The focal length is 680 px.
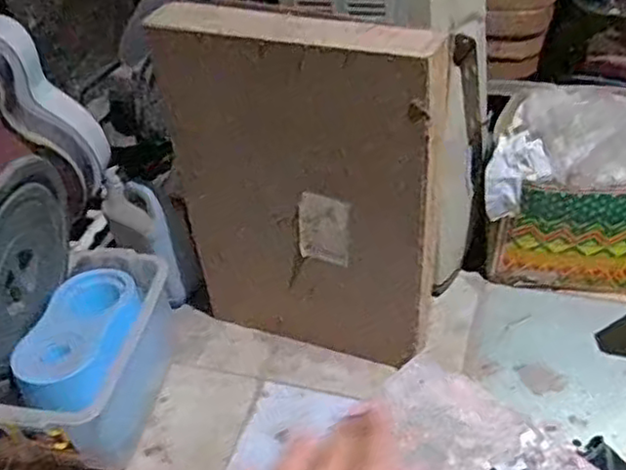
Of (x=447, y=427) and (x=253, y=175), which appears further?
(x=253, y=175)

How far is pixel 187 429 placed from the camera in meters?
1.34

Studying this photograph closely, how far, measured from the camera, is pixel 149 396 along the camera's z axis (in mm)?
1365

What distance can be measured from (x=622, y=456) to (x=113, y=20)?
185.5cm

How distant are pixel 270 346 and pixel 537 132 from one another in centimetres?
73.0

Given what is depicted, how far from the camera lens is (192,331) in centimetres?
152.3

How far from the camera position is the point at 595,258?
1.45 meters

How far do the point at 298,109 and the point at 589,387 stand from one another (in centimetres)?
79.3

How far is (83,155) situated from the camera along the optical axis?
1.64 meters

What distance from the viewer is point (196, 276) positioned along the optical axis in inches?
58.69

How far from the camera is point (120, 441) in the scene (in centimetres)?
126.2

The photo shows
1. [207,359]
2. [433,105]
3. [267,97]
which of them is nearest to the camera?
[433,105]

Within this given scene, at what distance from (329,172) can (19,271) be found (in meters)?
0.58

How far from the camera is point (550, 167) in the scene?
141.9cm

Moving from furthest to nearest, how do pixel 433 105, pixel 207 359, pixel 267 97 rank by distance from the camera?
pixel 207 359
pixel 267 97
pixel 433 105

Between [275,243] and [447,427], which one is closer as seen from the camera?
[447,427]

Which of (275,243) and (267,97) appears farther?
(275,243)

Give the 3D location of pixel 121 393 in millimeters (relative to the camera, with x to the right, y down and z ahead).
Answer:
(-365, 303, 1252)

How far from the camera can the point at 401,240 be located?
46.89 inches

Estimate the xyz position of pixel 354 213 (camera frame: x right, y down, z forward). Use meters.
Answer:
(0.072, -0.032, 1.209)

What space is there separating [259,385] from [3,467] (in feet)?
1.78

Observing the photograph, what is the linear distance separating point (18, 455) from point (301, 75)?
0.92 metres

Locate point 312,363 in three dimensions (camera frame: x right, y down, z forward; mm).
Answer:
(-2, 278, 1436)
